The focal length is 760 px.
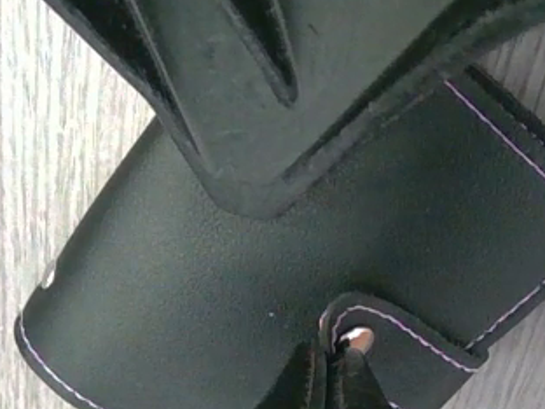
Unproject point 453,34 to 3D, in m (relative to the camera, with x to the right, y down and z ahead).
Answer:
(0.018, -0.017, 0.076)

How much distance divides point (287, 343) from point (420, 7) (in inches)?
3.36

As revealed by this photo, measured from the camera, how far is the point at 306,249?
14.3 centimetres

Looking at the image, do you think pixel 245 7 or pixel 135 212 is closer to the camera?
pixel 245 7

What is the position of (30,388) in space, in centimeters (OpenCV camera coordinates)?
(-5.9, 4.6, 18.8)

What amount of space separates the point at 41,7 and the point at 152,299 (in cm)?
6.0

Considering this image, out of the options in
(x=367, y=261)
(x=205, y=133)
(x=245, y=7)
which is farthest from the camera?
(x=367, y=261)

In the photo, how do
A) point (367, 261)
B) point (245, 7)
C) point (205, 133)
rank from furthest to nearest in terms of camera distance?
point (367, 261)
point (205, 133)
point (245, 7)

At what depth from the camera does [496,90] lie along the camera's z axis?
14.0cm

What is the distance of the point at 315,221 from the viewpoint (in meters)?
0.14

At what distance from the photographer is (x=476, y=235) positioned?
0.454 feet

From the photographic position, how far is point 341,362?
0.13 metres

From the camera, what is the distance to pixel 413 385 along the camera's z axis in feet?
0.49

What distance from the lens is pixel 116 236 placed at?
0.15 meters

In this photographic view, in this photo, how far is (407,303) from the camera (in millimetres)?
145

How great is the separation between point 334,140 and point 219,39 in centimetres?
2.0

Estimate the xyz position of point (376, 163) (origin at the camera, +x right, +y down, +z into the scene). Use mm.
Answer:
(19, -7, 136)

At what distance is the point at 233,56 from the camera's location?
0.330 ft

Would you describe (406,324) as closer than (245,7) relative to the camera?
No

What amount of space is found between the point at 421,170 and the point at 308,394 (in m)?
0.05
